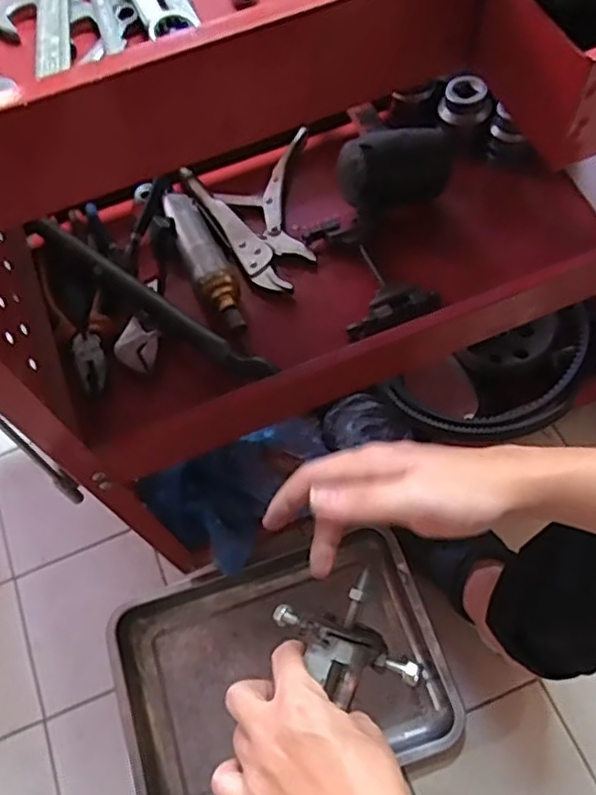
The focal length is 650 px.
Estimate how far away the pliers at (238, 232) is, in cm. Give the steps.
Opposite edges: (292, 138), (291, 294)
Real size parallel to the image plane ≈ 16.3 cm
Size in pixels = √((292 - 291)² + (294 - 138)²) = 156 px
Depth = focal length × real size / size in pixels = 650 × 16.3 / 156 = 67.9 cm
